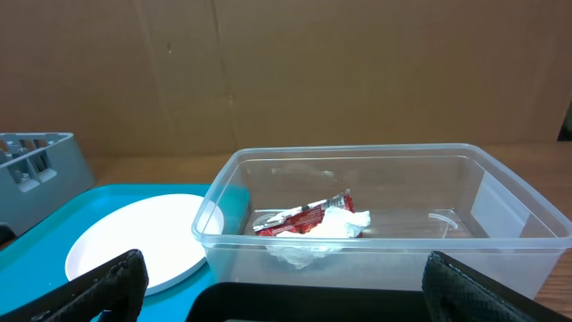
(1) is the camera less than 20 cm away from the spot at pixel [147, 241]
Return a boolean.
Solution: False
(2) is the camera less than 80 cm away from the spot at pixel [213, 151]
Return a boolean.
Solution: True
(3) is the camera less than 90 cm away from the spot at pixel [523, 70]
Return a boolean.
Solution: True
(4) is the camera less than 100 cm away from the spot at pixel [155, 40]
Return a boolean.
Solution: True
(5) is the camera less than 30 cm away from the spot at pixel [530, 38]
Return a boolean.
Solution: False
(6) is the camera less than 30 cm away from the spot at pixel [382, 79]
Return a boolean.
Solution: False
